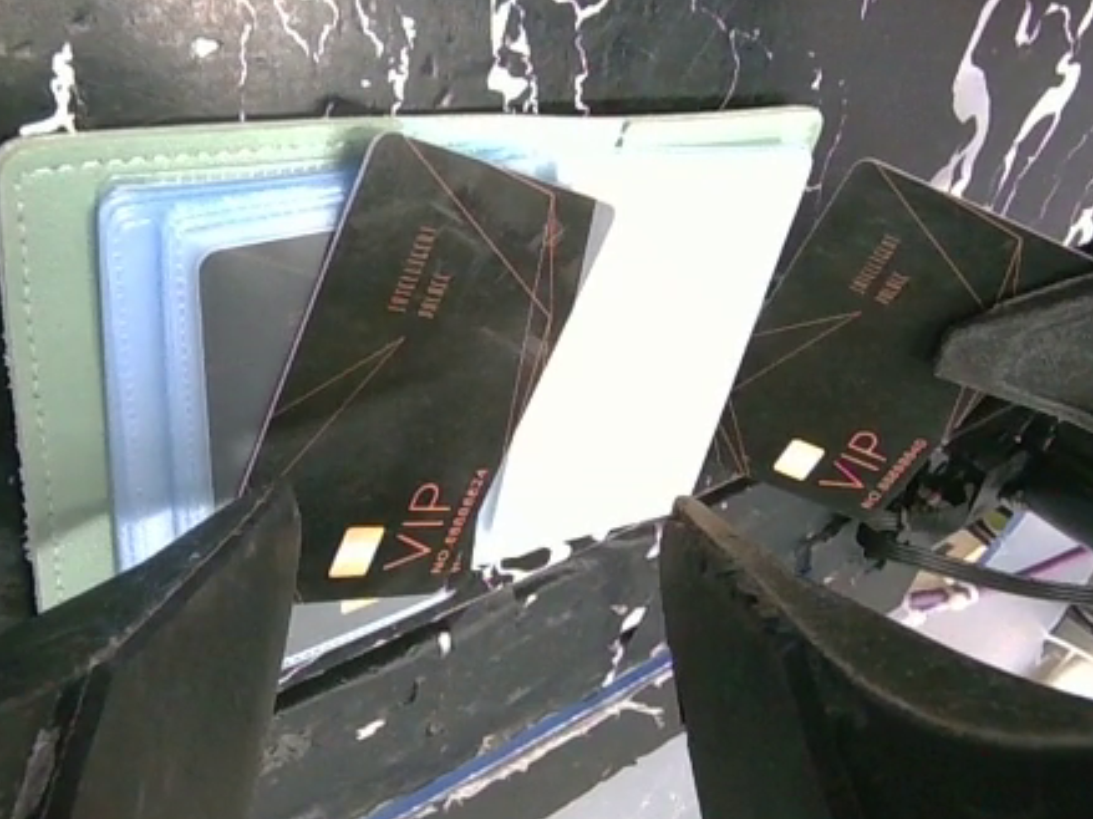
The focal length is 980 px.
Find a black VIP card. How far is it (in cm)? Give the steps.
Pixel: (837, 409)
Edge pixels: (783, 278), (973, 405)
Apparent size = sqrt((973 - 783)^2 + (405 - 278)^2) = 229 px
True size ≈ 5.3 cm
Distance from the camera = focal length * true size / apparent size = 980 * 5.3 / 229 = 22.7 cm
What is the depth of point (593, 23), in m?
0.162
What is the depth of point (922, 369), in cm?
21.6
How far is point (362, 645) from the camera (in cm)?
22.0
